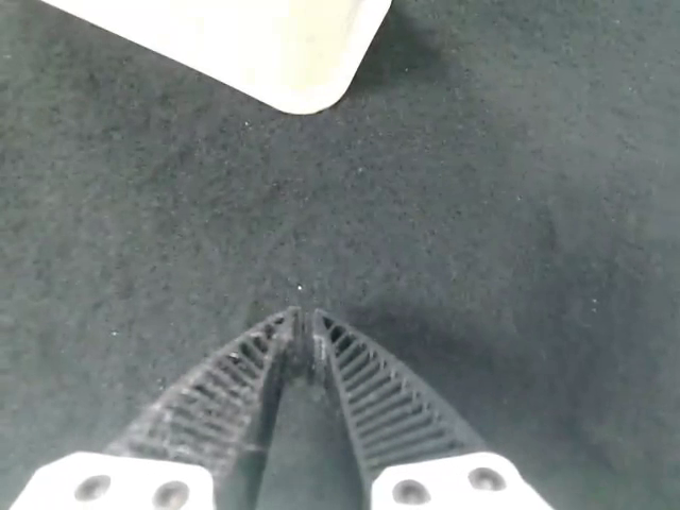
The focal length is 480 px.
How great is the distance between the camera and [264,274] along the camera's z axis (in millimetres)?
145

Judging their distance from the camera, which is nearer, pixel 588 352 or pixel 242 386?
pixel 242 386

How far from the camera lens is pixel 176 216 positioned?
0.146 metres

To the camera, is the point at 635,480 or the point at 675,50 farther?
the point at 675,50

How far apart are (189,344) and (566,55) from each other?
0.510 feet

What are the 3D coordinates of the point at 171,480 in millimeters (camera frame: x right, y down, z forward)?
(-24, 35, 73)

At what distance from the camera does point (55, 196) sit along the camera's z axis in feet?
0.475

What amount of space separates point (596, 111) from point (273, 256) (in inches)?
4.69

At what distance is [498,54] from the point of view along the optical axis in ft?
0.540

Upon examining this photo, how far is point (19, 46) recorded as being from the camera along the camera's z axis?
15.3 cm

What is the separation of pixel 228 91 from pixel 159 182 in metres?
0.036

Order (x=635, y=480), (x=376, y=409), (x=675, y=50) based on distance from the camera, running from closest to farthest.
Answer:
1. (x=376, y=409)
2. (x=635, y=480)
3. (x=675, y=50)

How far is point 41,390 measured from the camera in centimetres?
13.1

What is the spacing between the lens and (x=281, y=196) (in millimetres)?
150

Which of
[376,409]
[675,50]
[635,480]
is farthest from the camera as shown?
[675,50]

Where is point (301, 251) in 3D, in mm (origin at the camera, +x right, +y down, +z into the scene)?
(-10, 1, 147)

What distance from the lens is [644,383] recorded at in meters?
0.148

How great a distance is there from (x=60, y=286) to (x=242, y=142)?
68 mm

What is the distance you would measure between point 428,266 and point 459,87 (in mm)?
62

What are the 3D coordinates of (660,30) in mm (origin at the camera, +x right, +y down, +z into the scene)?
(117, -78, 172)

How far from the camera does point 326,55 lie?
0.155 m

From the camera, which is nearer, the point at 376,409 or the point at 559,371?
the point at 376,409

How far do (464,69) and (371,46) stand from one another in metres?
0.032
